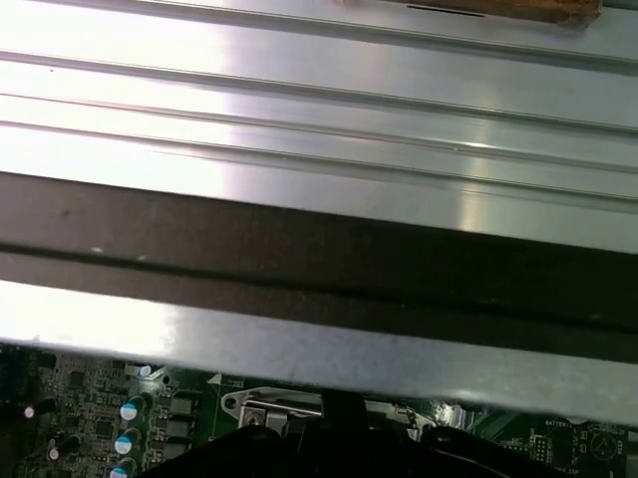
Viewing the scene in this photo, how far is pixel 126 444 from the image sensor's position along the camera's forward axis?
178 mm

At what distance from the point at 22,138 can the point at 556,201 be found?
0.994 ft

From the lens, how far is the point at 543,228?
0.219 m

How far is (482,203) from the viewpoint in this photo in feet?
0.731

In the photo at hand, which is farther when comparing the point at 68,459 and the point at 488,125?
the point at 488,125

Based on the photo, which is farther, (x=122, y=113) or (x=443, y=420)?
(x=122, y=113)

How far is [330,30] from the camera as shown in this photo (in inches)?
8.91

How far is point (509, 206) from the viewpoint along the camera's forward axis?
0.729 ft

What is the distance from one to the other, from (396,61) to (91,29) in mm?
174

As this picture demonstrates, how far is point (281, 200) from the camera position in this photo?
223 mm

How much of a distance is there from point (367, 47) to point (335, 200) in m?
0.090

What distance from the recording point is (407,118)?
0.225 metres

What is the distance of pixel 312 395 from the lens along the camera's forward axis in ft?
0.612

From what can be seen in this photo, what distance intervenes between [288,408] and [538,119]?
208 mm

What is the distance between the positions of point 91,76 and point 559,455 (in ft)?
1.039

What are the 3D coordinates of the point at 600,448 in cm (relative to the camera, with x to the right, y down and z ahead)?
(13.6, 9.8, 18.8)

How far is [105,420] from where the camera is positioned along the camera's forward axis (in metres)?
0.187

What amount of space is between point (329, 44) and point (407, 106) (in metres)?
0.057

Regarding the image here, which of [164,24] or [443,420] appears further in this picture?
[164,24]

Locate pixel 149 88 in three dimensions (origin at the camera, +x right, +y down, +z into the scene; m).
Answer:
(-0.096, -0.089, 0.223)

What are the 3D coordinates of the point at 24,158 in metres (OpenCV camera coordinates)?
(-0.161, -0.047, 0.215)
